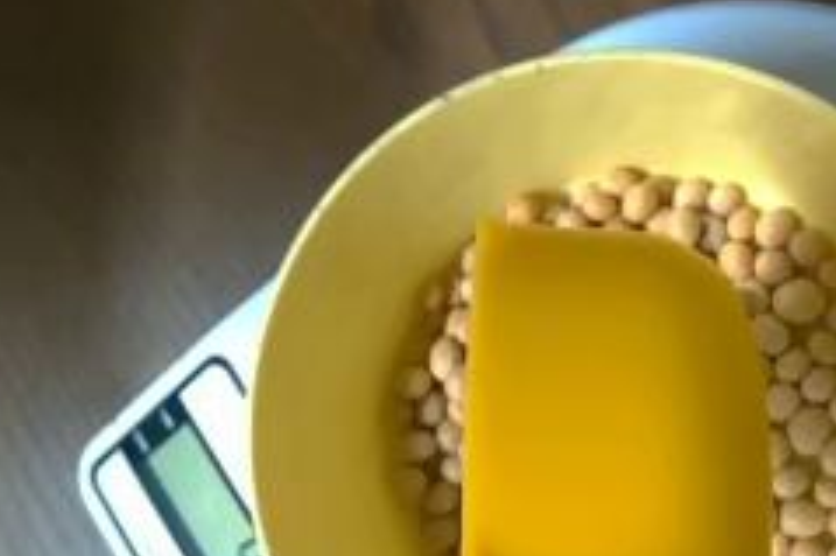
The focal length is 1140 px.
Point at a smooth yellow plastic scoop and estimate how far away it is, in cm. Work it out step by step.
Pixel: (613, 407)
Endpoints: (466, 500), (766, 506)
Apparent size = √((766 - 466)² + (506 - 500)²) = 300 px
Real size ≈ 3.1 cm
Distance from the camera = focal length × real size / apparent size = 1140 × 3.1 / 300 = 11.8 cm
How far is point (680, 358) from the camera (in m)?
0.116
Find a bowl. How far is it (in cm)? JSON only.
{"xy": [561, 120], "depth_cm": 18.2}
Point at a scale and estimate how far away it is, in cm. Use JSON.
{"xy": [162, 473], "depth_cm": 27.5}
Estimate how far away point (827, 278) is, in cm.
19.0
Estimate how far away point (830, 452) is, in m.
0.192
